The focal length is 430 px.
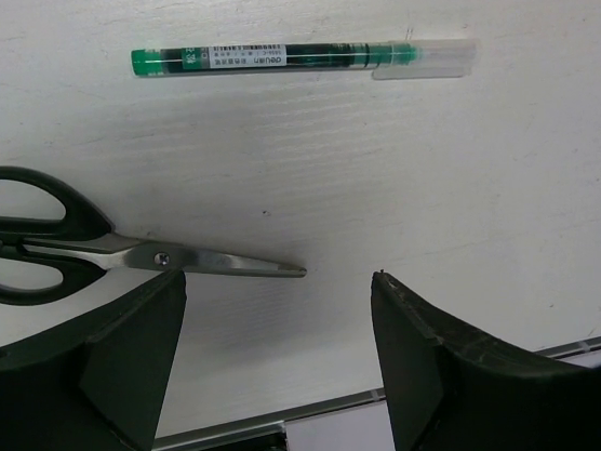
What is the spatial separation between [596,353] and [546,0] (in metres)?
0.233

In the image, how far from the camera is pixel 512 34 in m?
0.189

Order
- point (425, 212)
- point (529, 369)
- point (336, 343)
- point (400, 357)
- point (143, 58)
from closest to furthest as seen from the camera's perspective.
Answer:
point (529, 369), point (400, 357), point (143, 58), point (425, 212), point (336, 343)

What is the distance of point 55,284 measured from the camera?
0.194m

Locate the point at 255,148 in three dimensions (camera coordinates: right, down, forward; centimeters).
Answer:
(-2.0, -3.4, 18.8)

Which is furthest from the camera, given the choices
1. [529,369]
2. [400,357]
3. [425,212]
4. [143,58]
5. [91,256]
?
[425,212]

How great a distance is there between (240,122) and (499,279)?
0.174 m

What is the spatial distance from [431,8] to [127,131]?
137 mm

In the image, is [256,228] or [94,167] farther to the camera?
[256,228]

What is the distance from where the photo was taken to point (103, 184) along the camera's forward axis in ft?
0.595

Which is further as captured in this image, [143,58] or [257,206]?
[257,206]

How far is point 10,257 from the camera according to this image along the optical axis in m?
0.177

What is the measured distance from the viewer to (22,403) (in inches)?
2.38

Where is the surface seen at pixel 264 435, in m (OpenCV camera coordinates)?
(-0.023, 0.133, 0.265)

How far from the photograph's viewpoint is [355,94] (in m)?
0.187

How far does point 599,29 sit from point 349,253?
0.504 feet

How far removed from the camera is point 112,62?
0.534ft

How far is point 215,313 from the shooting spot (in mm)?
220

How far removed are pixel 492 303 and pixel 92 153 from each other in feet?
0.759

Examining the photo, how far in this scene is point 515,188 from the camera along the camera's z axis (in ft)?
0.734

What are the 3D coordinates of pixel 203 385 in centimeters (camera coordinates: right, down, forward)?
(-5.6, 9.2, 24.0)

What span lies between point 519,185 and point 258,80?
14.5 cm

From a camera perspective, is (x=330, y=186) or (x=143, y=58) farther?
(x=330, y=186)
